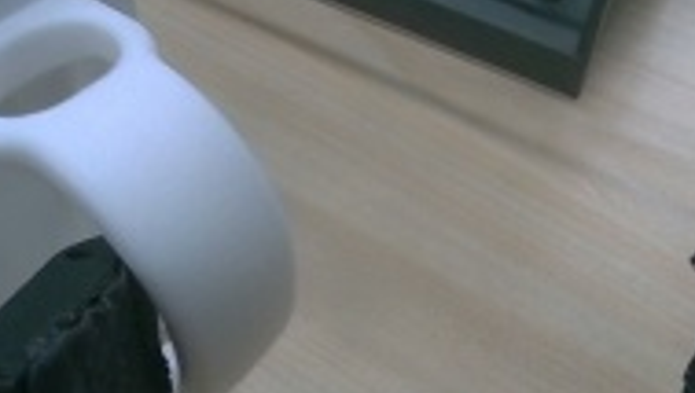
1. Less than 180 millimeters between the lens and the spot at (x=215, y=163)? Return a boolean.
true
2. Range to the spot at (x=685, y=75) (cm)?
23.3 centimeters
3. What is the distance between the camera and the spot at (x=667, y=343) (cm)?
17.2 centimeters
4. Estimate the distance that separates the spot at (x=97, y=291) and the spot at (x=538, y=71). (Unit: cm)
17.6 centimeters
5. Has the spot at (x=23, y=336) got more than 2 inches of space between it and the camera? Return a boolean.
true
